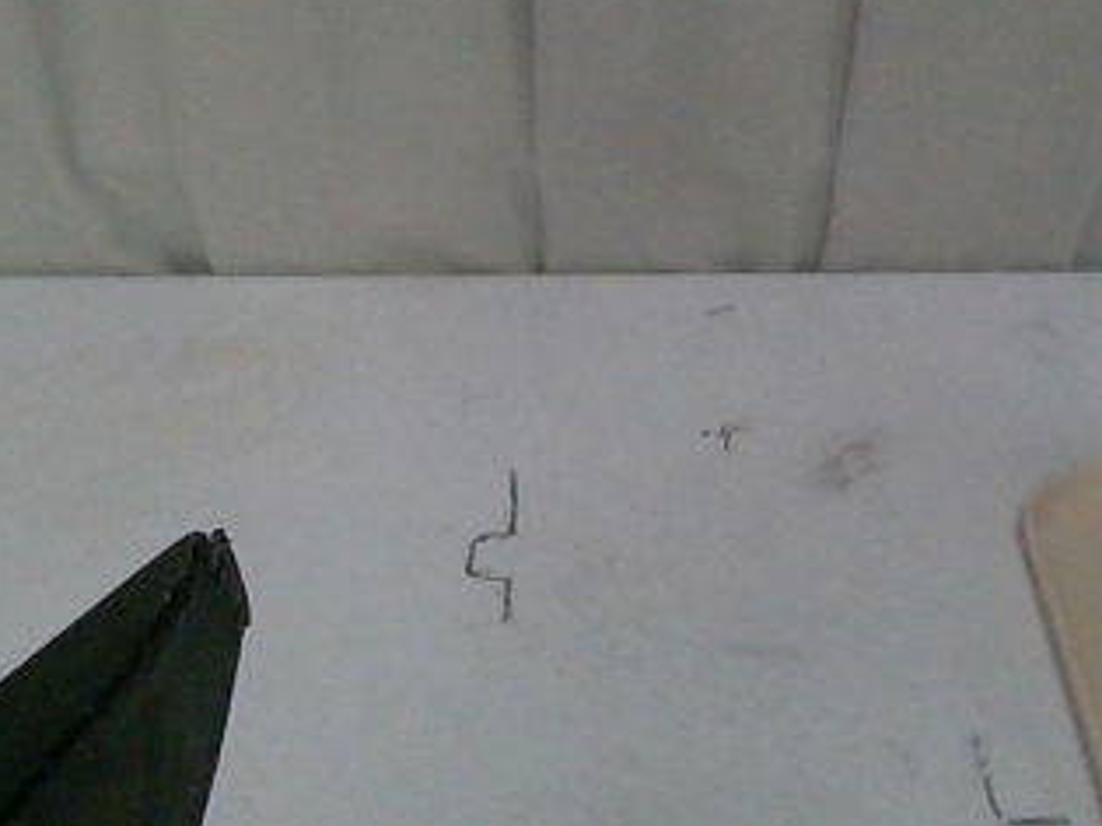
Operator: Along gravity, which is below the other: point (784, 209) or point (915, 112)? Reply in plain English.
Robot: Point (784, 209) is lower.
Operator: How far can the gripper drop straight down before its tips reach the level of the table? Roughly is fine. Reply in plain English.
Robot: The drop is 26 cm.
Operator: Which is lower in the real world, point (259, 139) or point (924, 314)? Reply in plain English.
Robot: It's point (924, 314).
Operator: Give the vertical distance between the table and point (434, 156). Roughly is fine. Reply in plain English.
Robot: Its height is 7 cm.
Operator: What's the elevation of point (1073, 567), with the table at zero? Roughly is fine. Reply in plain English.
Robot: It's 0 cm up.
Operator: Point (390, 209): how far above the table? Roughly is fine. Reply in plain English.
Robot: Its height is 4 cm.
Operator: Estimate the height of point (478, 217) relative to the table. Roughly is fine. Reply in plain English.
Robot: Its height is 4 cm.
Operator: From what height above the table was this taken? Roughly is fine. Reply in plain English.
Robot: It's 33 cm up.
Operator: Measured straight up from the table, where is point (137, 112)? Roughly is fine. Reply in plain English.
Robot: It's 9 cm up.
